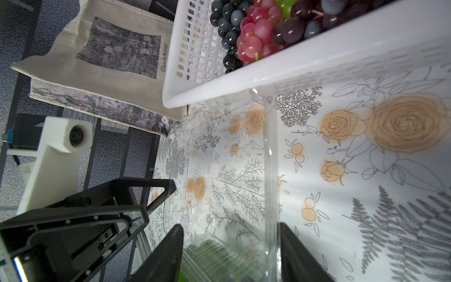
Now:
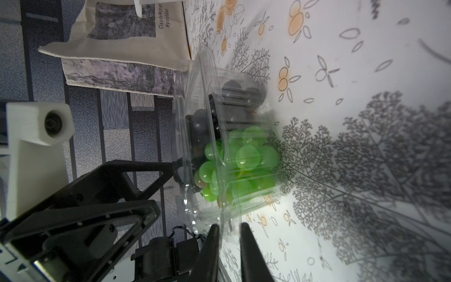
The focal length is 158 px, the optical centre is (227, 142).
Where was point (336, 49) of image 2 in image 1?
[336, 264]
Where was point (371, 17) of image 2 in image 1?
[361, 269]
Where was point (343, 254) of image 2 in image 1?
out of view
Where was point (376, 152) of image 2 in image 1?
out of view
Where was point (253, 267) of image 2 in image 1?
on the gripper
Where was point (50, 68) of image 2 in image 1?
[1, 59]
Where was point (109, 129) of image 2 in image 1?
hidden
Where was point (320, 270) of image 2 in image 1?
out of view
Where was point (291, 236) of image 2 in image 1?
out of view
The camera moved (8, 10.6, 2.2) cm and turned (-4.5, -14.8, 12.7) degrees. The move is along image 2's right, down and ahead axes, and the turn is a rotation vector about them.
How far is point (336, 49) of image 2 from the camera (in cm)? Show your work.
Same point in image 1: (336, 264)
Lens distortion: small, but non-square pixels can throw off triangulation
Estimated depth ≈ 8.5 cm
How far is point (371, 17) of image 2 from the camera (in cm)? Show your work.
Same point in image 1: (361, 269)
Lens distortion: small, but non-square pixels can throw off triangulation
Estimated depth ≈ 7.0 cm
